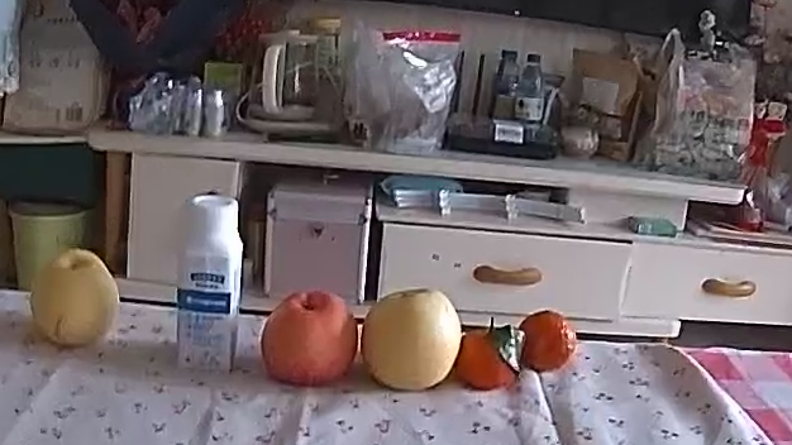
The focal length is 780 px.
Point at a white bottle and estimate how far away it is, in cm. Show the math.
Location: (210, 268)
Edge pixels: (203, 369), (214, 194)
Apparent span = sqrt((214 - 203)**2 + (369 - 194)**2) = 175 px
Actual span ~ 14.2 cm
Depth = focal length * actual span / apparent span = 780 * 14.2 / 175 = 63.3 cm
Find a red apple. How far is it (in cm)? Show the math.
Location: (309, 336)
Edge pixels: (261, 338), (357, 338)
Apparent span = 357 - 261 = 96 px
Actual span ~ 7.5 cm
Depth = focal length * actual span / apparent span = 780 * 7.5 / 96 = 60.9 cm
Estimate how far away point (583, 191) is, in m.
1.694
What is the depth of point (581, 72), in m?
1.816
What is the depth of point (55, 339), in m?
0.605
